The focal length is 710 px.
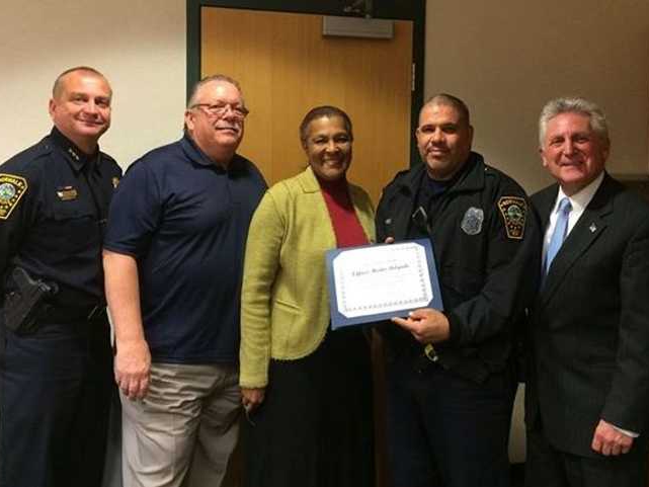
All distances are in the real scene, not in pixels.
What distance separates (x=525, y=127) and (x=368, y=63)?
0.73 meters

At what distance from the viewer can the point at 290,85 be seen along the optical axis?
8.62ft

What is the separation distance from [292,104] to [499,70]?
890 millimetres

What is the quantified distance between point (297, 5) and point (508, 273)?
138 centimetres

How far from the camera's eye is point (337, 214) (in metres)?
2.02

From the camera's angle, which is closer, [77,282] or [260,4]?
[77,282]

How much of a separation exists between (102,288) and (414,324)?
93 cm

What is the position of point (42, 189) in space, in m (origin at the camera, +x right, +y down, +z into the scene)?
(-0.79, -0.15, 1.98)

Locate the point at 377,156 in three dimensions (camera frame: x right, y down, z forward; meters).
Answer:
(0.20, -0.34, 2.75)

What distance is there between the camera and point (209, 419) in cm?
218

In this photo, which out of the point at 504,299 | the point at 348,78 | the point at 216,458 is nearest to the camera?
the point at 504,299

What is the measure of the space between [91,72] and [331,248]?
34.8 inches

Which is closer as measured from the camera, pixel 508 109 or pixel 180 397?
pixel 180 397

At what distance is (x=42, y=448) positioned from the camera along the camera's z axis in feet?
6.64

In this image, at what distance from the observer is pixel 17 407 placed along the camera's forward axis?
6.56ft

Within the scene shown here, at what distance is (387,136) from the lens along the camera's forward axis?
109 inches

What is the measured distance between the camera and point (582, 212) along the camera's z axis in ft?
5.80

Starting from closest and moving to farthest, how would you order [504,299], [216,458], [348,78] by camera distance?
[504,299] < [216,458] < [348,78]

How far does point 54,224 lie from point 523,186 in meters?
1.88

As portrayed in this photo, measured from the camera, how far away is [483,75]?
286 cm

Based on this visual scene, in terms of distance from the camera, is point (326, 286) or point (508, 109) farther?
point (508, 109)

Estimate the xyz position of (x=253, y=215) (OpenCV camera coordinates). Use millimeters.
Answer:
(-200, -80, 1992)

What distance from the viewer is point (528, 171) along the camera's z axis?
2964 mm
